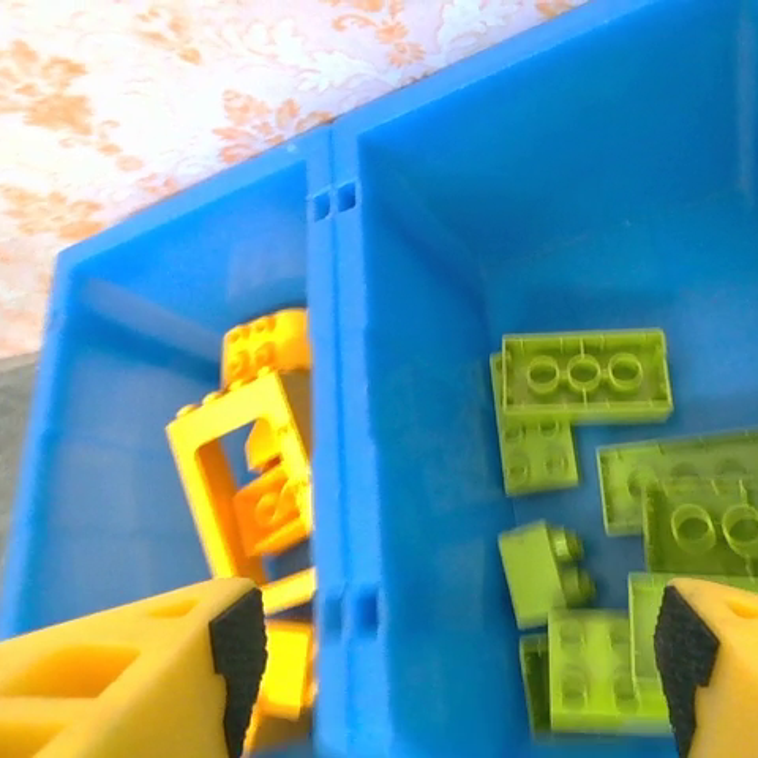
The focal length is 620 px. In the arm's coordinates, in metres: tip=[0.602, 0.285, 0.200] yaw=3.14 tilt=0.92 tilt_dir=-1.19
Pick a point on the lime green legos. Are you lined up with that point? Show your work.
Lime green legos: at (586, 375)
Where the gripper would land if lowered straight down: (627, 612)
Offset right in the picture ~ -0.011 m
Offset up in the picture ~ 0.089 m
Picture right, in the arm's axes = (cos(yaw), sin(yaw)) = (cos(3.14), sin(3.14)) = (-1.000, 0.002)
Picture up, in the arm's axes = (-sin(yaw), cos(yaw)) = (-0.002, -1.000)
Move = offset right * picture right + offset up * picture up = -0.011 * (-1.000, 0.002) + 0.089 * (-0.002, -1.000) = (0.011, -0.089) m
Target = tip + move = (0.602, 0.285) + (0.011, -0.089) = (0.613, 0.196) m
Length of the move = sqrt(0.011**2 + (-0.089)**2) = 0.090 m
Lined up (within 0.02 m)? 0.090 >= 0.02, so no
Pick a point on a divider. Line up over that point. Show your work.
Divider: at (335, 315)
Where the gripper would land if lowered straight down: (627, 612)
Offset right in the picture ~ -0.069 m
Offset up in the picture ~ 0.089 m
Picture right, in the arm's axes = (cos(yaw), sin(yaw)) = (cos(3.14), sin(3.14)) = (-1.000, 0.002)
Picture up, in the arm's axes = (-sin(yaw), cos(yaw)) = (-0.002, -1.000)
Move = offset right * picture right + offset up * picture up = -0.069 * (-1.000, 0.002) + 0.089 * (-0.002, -1.000) = (0.069, -0.089) m
Target = tip + move = (0.602, 0.285) + (0.069, -0.089) = (0.671, 0.196) m
Length of the move = sqrt(0.069**2 + (-0.089)**2) = 0.113 m
Already lined up (within 0.02 m)? 0.113 >= 0.02, so no
